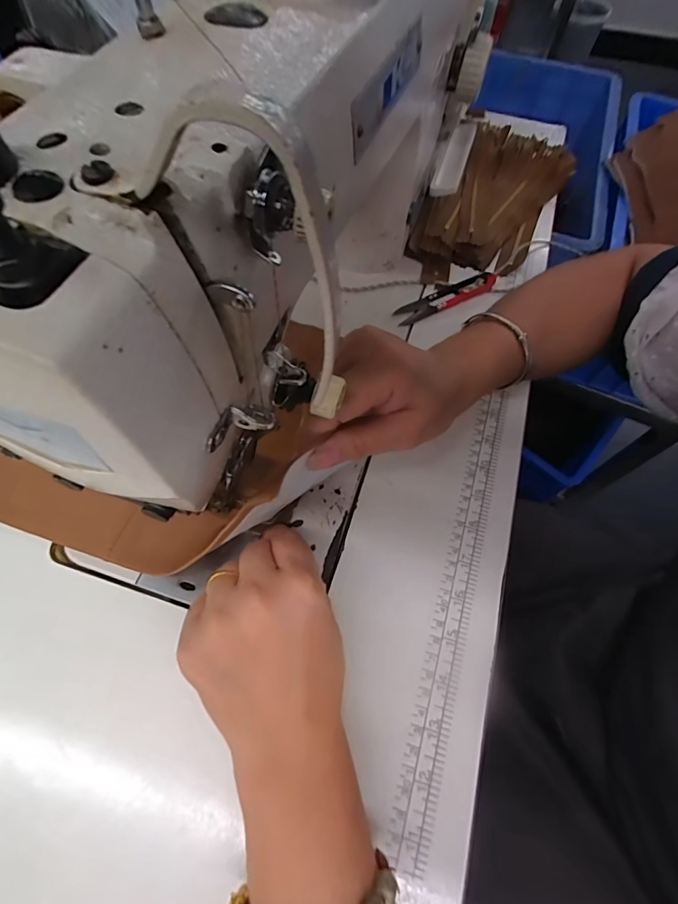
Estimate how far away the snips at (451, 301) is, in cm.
39.8
